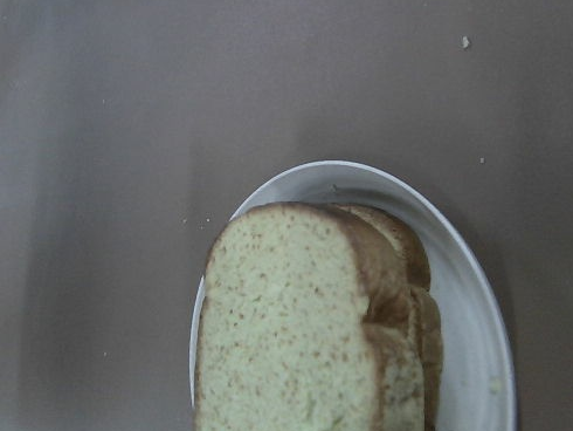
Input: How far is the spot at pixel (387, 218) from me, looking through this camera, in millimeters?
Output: Roughly 254mm
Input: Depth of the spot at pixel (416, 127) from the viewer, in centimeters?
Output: Roughly 26.7cm
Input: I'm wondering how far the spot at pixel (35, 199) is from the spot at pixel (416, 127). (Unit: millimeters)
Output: Roughly 517mm
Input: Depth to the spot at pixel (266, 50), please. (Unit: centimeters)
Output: Roughly 36.0cm
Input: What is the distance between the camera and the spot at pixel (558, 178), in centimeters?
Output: Roughly 21.5cm
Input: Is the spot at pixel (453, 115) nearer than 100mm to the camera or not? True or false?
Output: False
